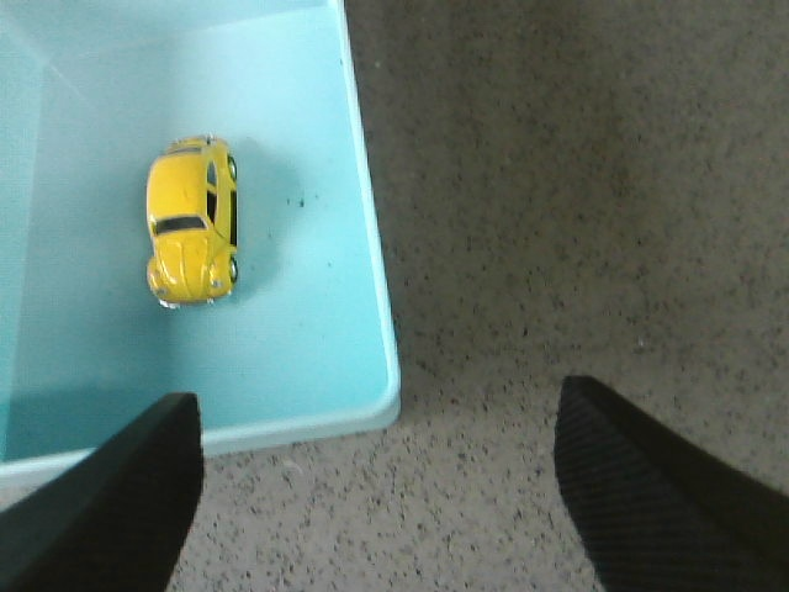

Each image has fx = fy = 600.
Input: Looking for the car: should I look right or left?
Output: Left.
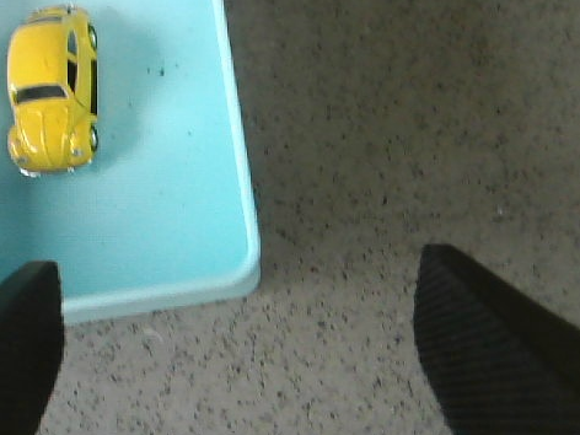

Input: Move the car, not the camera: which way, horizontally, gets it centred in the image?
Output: Right.
